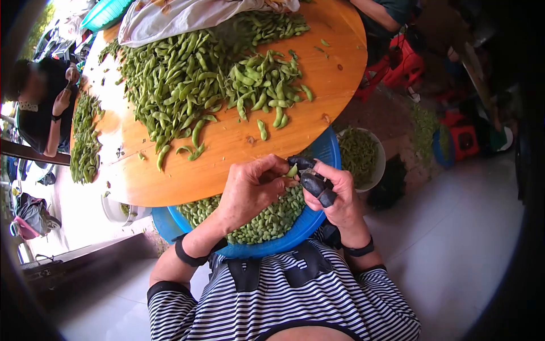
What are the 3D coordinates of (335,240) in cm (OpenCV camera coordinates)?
(14.8, 16.3, 30.9)

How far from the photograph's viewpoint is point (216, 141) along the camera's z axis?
327 millimetres

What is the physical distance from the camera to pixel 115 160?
318mm

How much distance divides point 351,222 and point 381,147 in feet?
2.443

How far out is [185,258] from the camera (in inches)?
9.50

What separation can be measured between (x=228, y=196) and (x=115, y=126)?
1.255 ft

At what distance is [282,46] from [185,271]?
0.518 metres

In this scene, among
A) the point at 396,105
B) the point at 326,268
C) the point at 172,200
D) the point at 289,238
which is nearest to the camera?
the point at 326,268

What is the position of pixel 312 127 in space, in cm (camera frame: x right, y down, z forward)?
(9.7, -6.7, 33.1)

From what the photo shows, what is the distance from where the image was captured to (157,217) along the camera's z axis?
2.810ft

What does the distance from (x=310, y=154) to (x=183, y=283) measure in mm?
436

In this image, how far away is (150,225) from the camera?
102.9 cm

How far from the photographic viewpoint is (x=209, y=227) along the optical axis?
23.2cm

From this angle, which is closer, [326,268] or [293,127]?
[326,268]

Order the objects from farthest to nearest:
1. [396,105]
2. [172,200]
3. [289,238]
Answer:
1. [396,105]
2. [289,238]
3. [172,200]

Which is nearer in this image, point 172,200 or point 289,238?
point 172,200

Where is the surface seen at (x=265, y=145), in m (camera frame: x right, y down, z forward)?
(0.004, -0.029, 0.327)

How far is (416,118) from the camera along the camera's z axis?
1159mm

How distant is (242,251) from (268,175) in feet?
0.697

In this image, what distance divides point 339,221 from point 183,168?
0.293 meters

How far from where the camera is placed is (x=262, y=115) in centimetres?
33.1

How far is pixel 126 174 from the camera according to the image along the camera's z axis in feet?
1.037
